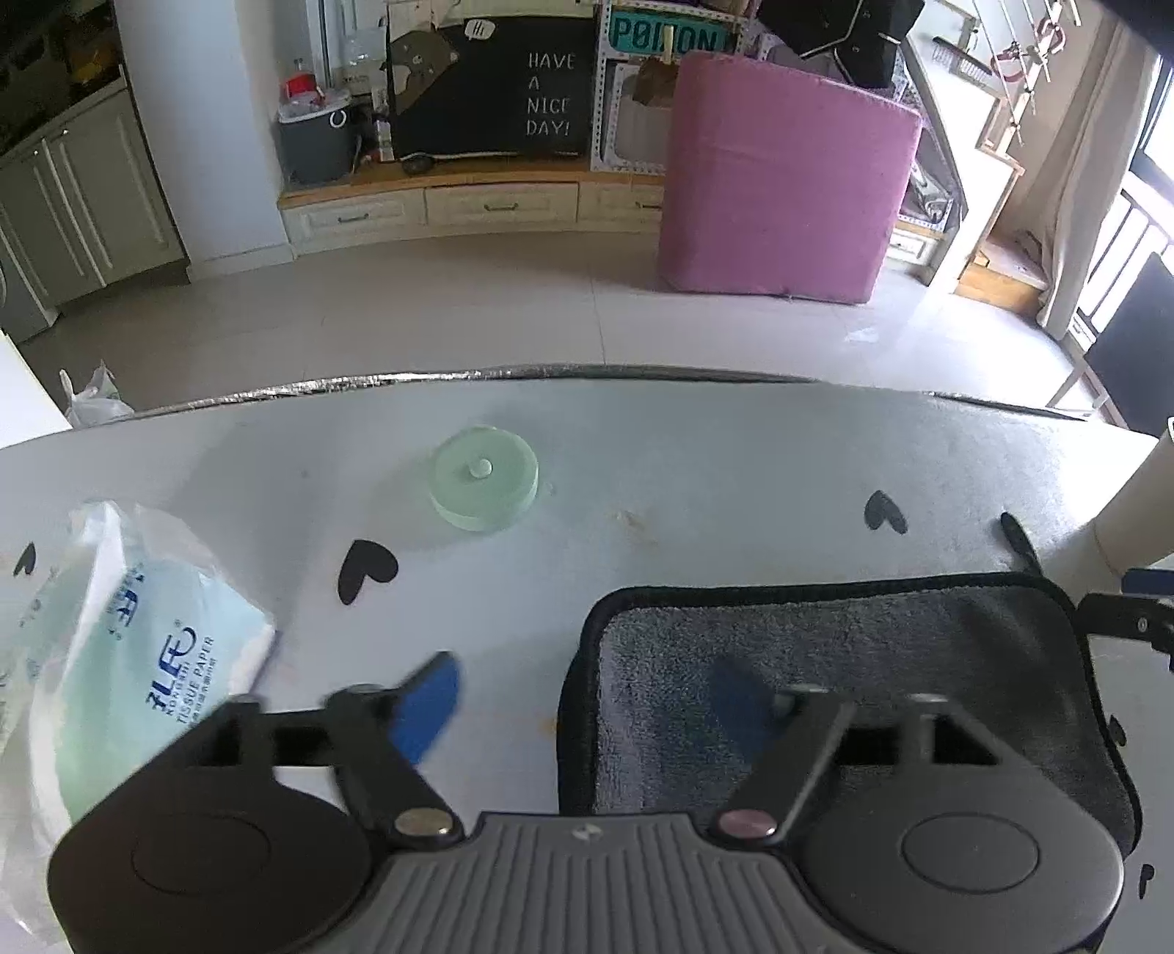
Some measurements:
Would a robot be mistaken if it reported that the tissue pack appears left of the pale green round disc in the camera image?

no

If depth keying removed only the more distant of the pale green round disc and the tissue pack, would the tissue pack stay in the picture?

yes

Is the pale green round disc the wrong answer to 'which is more to the right in this image, the pale green round disc or the tissue pack?'

no

